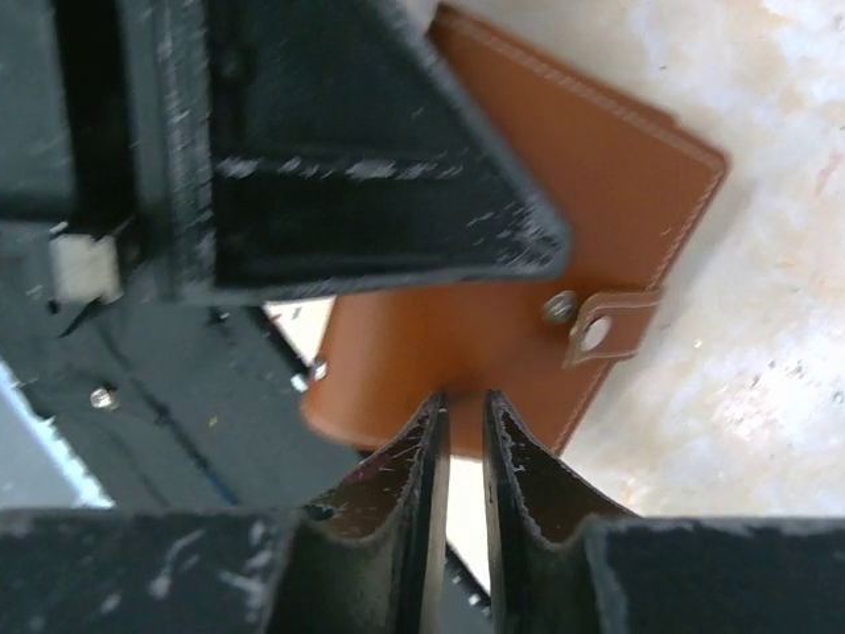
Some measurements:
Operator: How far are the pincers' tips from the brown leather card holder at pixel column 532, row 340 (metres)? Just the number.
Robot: 0.023
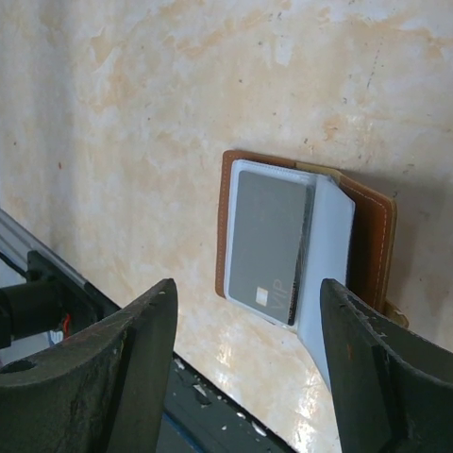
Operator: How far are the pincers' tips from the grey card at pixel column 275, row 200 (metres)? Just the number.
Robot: 0.097
